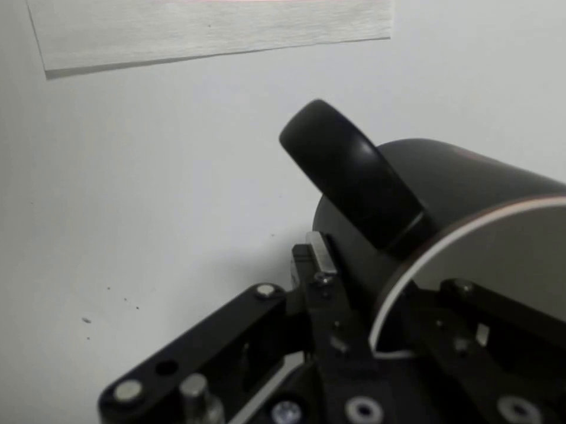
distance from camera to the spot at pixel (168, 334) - 30.0 cm
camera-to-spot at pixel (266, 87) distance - 23.7 cm
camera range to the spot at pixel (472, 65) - 23.7 cm
